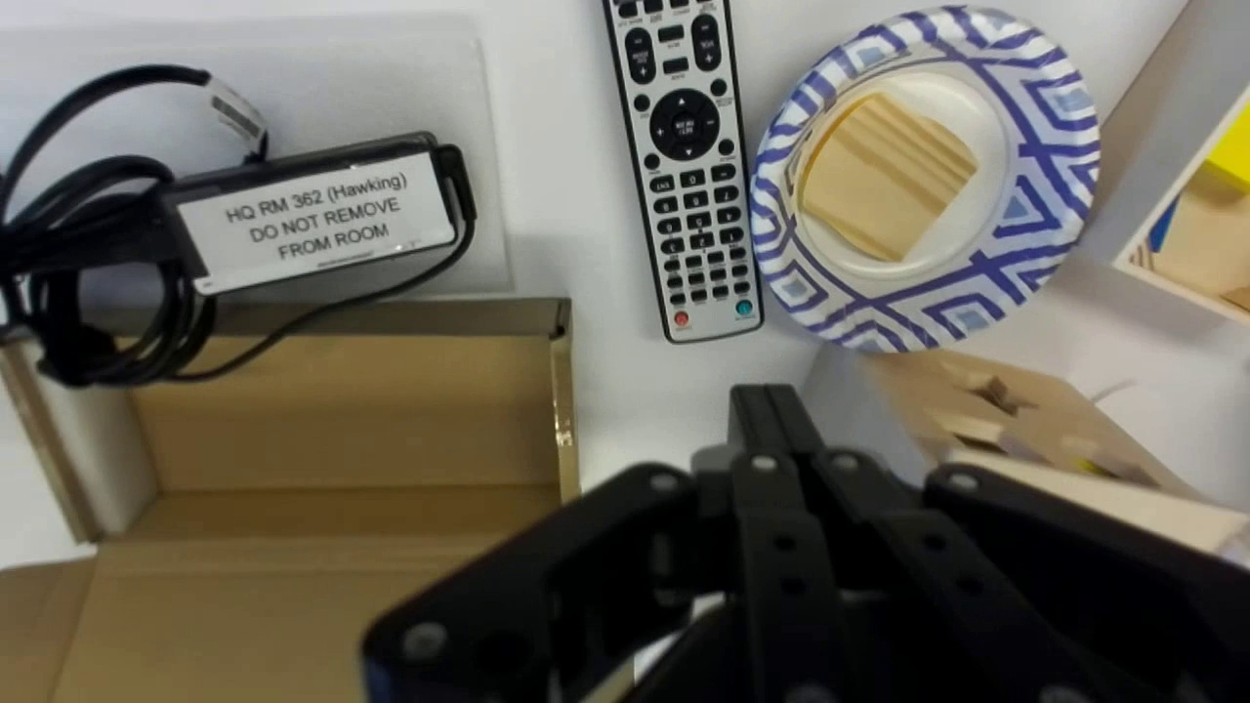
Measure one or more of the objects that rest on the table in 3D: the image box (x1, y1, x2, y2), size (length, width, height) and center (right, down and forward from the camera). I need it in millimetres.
- blue patterned paper plate: [751, 7, 1101, 352], [150, 148, 35], [132, -75, 332] mm

